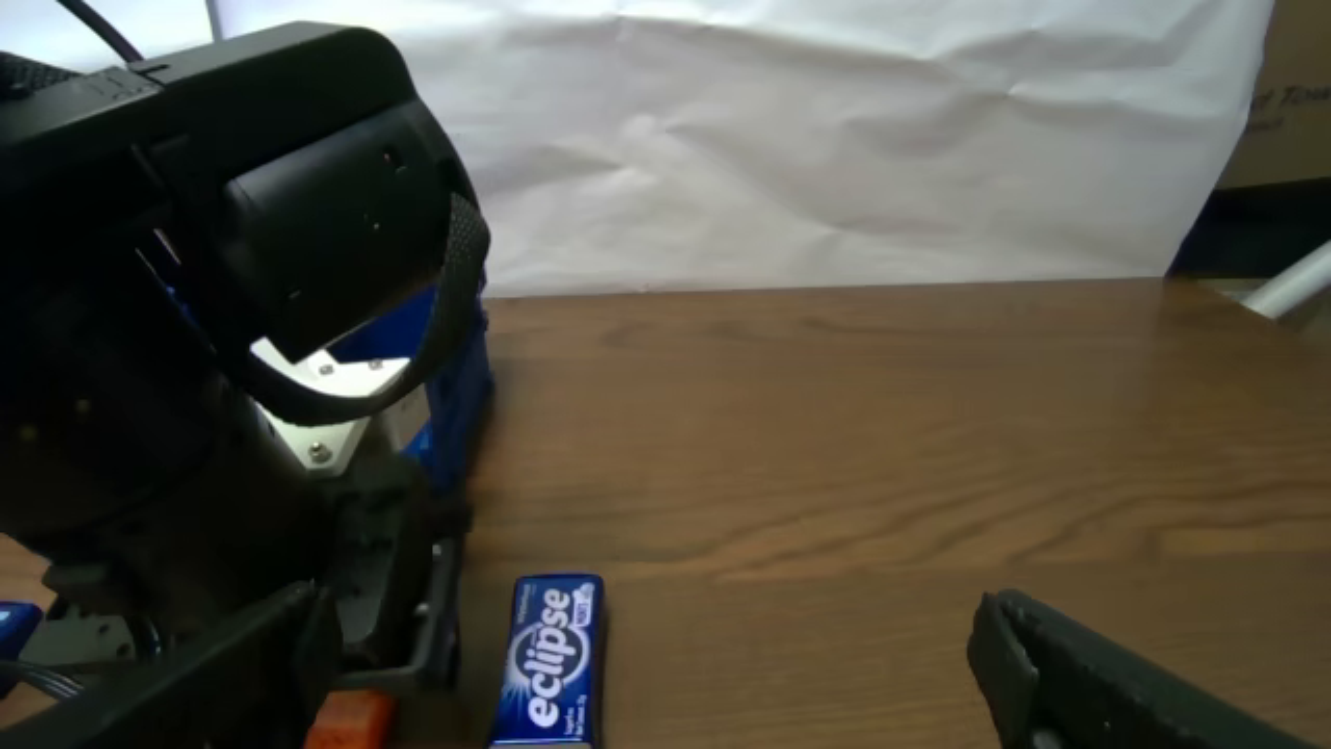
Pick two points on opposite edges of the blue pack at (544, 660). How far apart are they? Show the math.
Physical size ~ 3.7 cm
Edges: (505, 659), (601, 663)
Size in pixels = sqrt((601 - 505)**2 + (663 - 659)**2) = 96 px
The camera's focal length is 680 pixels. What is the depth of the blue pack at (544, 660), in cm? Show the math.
Distance = focal length * physical size / size in pixels = 680 * 3.7 / 96 = 26.2 cm
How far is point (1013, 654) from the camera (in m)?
0.090
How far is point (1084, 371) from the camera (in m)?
0.497
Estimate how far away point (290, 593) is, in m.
0.087
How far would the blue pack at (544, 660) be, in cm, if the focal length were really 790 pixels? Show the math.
Distance = focal length * physical size / size in pixels = 790 * 3.7 / 96 = 30.4 cm
